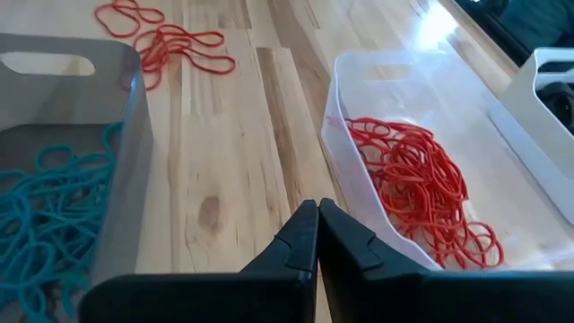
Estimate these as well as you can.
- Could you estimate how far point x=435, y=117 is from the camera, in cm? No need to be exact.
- about 35 centimeters
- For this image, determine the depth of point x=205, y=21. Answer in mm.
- about 381 millimeters
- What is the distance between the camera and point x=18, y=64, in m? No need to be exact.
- about 0.28 meters
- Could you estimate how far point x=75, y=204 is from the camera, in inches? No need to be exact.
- about 8 inches
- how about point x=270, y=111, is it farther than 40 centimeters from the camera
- no
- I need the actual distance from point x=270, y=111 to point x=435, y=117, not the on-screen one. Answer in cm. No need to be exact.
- about 20 centimeters
